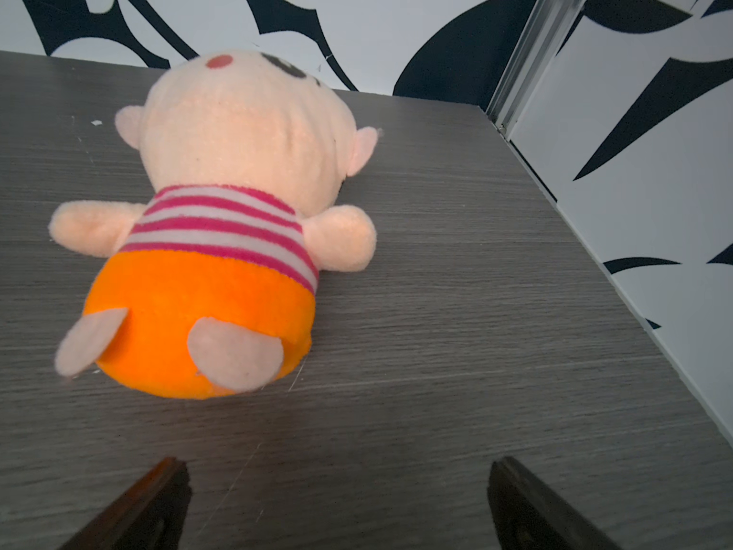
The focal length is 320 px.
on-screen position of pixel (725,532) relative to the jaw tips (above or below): below
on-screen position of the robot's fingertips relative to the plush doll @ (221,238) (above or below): below
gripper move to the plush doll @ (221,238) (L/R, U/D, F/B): 1.9 inches to the left / 1.9 inches up / 2.1 inches forward
